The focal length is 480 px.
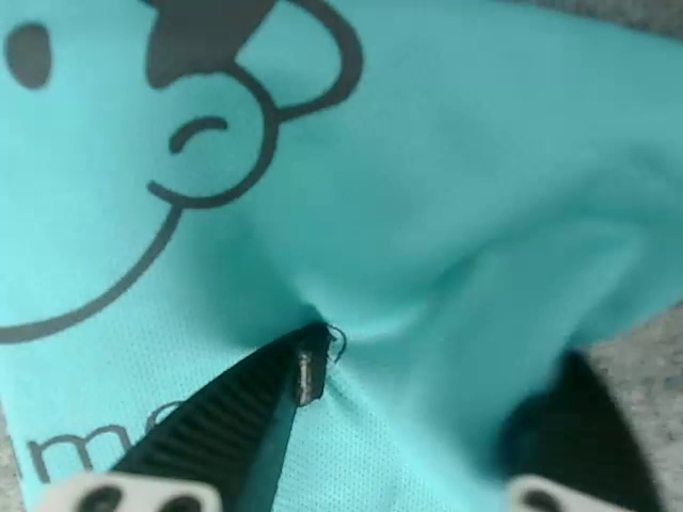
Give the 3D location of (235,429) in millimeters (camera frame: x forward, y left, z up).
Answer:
(92, 22, -33)

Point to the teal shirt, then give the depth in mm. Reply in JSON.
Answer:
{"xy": [448, 160], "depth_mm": 106}

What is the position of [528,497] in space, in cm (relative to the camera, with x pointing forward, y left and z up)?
(7.5, -2.7, -3.7)

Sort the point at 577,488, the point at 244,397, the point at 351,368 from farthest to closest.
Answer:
the point at 351,368
the point at 244,397
the point at 577,488

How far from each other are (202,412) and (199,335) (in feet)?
0.101

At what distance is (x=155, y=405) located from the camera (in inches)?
4.94

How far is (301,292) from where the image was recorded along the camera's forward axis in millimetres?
120

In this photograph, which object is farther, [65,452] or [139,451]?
[65,452]

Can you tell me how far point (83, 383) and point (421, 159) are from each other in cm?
10.1

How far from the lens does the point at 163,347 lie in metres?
0.121

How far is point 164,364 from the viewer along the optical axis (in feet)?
0.402

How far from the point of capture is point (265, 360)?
0.110m

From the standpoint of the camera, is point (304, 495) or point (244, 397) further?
point (304, 495)

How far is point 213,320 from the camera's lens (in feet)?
0.394

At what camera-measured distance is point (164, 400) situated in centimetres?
12.5

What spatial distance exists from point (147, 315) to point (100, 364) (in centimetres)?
1.8

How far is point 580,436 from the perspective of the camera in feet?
0.280
